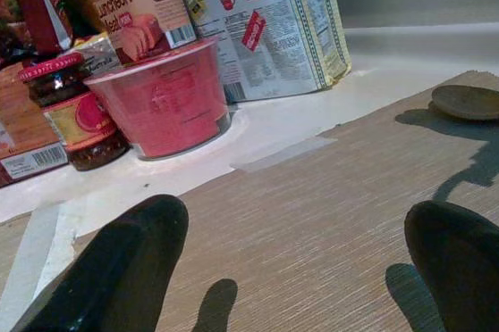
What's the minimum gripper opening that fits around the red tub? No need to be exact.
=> 10 centimeters
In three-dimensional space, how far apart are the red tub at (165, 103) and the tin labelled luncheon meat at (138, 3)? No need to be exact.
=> 8 centimeters
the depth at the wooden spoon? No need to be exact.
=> 24 centimeters
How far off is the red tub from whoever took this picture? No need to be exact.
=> 31 centimeters
